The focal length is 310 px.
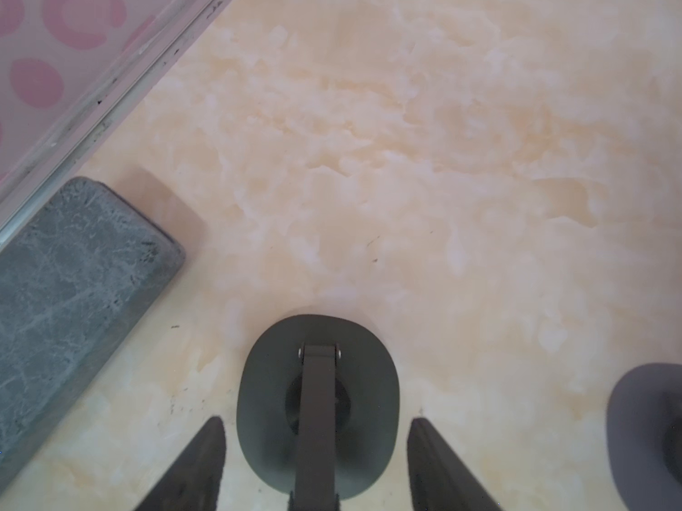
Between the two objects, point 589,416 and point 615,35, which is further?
point 615,35

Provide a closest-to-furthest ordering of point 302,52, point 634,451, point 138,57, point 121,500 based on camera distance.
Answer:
point 121,500, point 634,451, point 302,52, point 138,57

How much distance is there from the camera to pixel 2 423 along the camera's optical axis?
4.85 inches

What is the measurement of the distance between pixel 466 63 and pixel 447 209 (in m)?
0.104

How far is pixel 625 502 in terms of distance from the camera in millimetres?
163

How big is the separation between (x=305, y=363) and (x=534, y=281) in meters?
0.140

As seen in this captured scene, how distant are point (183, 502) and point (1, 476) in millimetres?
150

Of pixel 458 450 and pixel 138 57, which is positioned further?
pixel 138 57

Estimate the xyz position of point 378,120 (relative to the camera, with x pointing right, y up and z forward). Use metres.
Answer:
(0.023, 0.083, 0.206)

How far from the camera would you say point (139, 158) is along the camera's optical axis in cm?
18.9

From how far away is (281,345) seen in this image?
159mm

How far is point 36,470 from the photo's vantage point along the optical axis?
14.5 centimetres

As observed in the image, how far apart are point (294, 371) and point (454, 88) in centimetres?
20.0

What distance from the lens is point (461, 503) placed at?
6.3 cm

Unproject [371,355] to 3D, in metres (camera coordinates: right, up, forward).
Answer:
(0.015, -0.050, 0.161)

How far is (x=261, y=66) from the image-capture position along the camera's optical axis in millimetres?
211

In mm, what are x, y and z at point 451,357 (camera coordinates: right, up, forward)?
(60, -53, 174)

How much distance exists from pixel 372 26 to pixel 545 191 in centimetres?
15.8

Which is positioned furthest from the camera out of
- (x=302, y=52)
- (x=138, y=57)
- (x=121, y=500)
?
(x=138, y=57)

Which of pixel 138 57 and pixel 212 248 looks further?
pixel 138 57

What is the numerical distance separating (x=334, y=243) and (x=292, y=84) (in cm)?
11.0

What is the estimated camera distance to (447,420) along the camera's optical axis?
0.166 metres

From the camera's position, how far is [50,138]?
0.236 meters
